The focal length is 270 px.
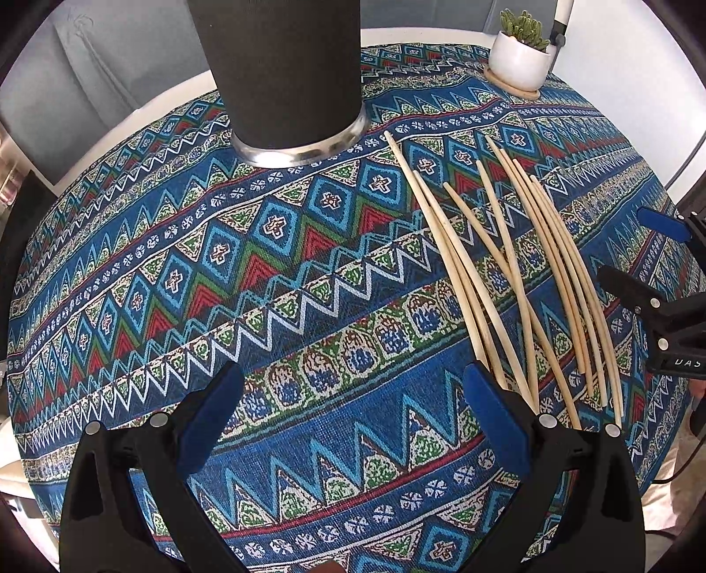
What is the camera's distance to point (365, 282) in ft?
0.465

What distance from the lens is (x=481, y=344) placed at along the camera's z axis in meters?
0.124

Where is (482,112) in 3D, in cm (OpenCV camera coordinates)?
(12.9, -17.1, 20.3)

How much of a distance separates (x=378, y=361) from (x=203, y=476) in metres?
0.116

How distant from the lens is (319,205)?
16.0 cm

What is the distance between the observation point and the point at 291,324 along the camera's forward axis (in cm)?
13.5

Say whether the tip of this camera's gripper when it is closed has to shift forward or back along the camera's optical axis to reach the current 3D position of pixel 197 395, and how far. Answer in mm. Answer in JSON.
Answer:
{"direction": "back", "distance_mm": 53}

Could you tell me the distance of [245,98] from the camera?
0.131m

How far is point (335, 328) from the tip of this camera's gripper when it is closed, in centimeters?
1.6

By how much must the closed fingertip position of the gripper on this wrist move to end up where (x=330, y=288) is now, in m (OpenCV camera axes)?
(-0.011, -0.034, 0.010)

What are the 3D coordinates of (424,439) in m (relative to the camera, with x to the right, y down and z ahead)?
(0.034, 0.072, 0.111)

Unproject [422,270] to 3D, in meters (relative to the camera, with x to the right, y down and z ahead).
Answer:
(0.038, -0.009, 0.142)

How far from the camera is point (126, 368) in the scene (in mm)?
124

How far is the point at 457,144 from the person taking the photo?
182mm

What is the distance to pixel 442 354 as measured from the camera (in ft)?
0.412

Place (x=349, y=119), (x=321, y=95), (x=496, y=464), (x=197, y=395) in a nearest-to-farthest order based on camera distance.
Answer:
1. (x=197, y=395)
2. (x=496, y=464)
3. (x=321, y=95)
4. (x=349, y=119)

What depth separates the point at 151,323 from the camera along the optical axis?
0.135 m

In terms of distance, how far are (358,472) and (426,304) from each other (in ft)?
0.295

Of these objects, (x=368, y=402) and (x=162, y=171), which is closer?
(x=368, y=402)

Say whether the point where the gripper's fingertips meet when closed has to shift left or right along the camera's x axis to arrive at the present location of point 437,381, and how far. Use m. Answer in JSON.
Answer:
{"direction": "right", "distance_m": 0.041}

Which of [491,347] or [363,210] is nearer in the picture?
[491,347]

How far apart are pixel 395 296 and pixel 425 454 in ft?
0.266

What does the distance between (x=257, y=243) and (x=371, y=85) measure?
8.02 inches

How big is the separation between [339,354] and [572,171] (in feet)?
0.867

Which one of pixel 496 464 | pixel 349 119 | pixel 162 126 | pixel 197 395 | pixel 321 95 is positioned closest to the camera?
pixel 197 395

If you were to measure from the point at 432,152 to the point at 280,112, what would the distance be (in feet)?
0.358

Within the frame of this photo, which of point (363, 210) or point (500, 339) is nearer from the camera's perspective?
point (500, 339)
